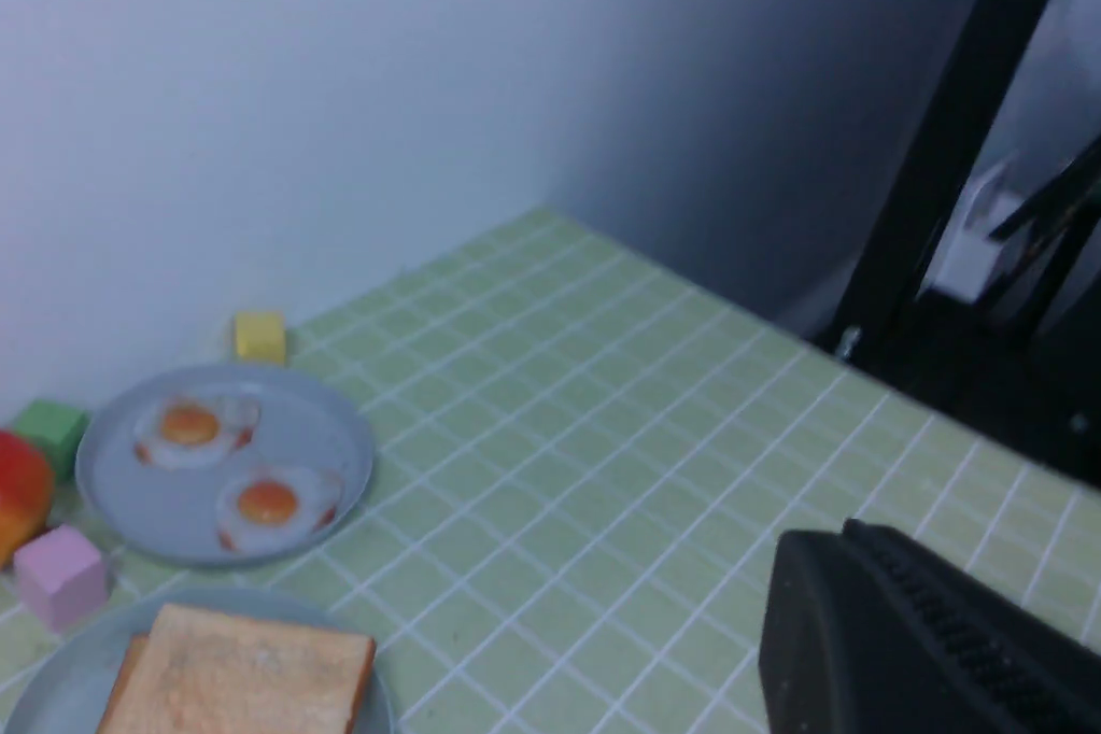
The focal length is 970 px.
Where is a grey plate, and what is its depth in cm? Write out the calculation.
Location: (156, 504)
Opposite edges: (75, 464), (371, 464)
Apparent span = 371 - 75 = 296 px
Real span ≈ 19.0 cm
Distance = focal length * real span / apparent span = 970 * 19.0 / 296 = 62.3 cm
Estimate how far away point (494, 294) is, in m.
0.911
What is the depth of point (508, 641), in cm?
57.3
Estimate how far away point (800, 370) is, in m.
0.873
